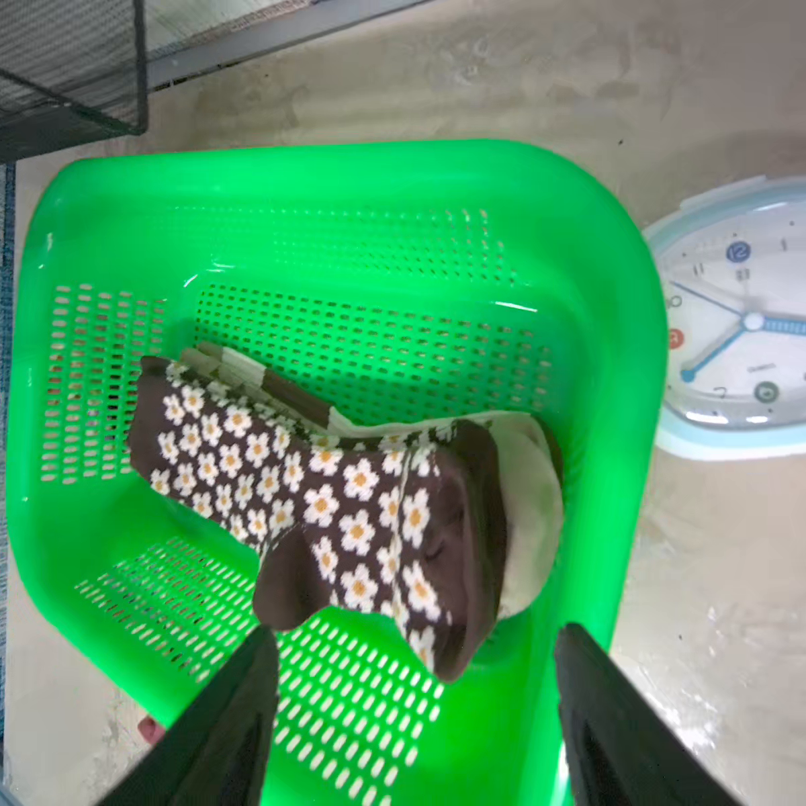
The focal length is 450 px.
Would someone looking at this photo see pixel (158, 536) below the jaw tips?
No.

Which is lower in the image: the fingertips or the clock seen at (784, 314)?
The fingertips are lower in the image.

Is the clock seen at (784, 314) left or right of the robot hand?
Right, no doubt.

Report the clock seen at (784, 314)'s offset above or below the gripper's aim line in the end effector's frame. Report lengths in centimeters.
The up/down move of the end effector in its own frame that lines it up with the clock seen at (784, 314) is 3.9 centimeters up.

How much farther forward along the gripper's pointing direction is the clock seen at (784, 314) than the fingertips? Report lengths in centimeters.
10.2 centimeters ahead.

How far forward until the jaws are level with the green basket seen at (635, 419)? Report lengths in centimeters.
It's 6.1 centimeters.

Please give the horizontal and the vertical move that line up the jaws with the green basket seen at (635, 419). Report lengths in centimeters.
Roughly 6.7 centimeters to the right and 2.0 centimeters up.

